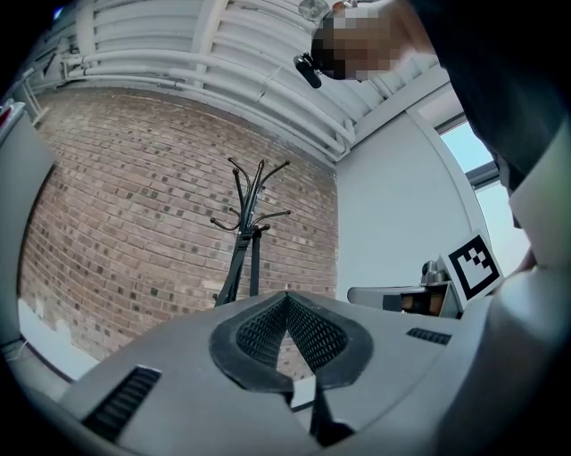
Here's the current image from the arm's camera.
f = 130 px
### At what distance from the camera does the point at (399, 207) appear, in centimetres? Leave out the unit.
87.5

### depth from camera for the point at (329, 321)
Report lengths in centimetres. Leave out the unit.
5.8

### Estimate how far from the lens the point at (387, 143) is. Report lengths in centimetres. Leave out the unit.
104.9

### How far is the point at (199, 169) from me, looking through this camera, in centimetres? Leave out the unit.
78.3

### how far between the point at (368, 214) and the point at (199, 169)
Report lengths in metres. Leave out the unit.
1.395

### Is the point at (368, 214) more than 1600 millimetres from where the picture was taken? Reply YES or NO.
NO

